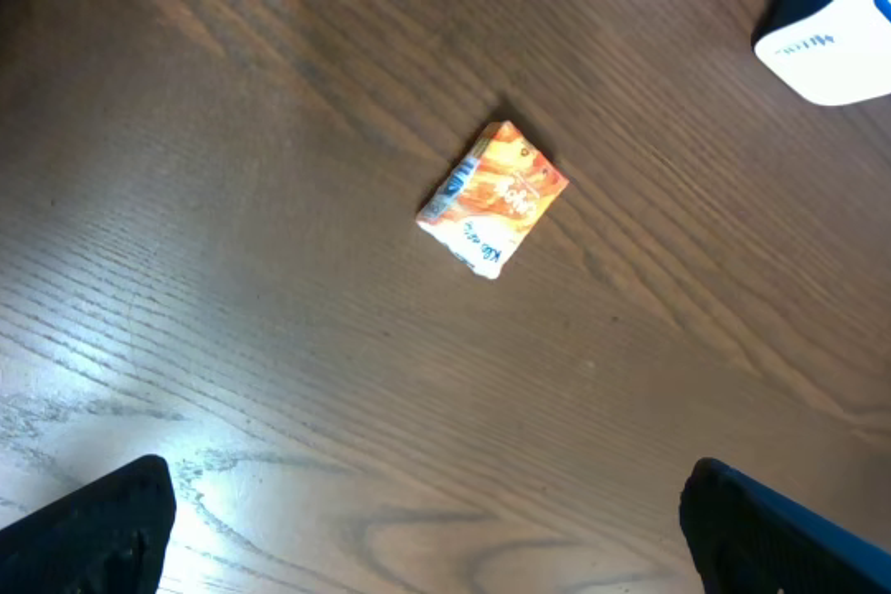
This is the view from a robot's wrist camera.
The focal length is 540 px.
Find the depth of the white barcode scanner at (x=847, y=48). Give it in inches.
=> 12.6 in.
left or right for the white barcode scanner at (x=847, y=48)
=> Right.
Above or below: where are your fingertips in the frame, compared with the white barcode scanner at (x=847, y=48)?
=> Below.
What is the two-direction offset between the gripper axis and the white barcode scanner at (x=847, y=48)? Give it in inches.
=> 10.0 in to the right, 2.6 in up.
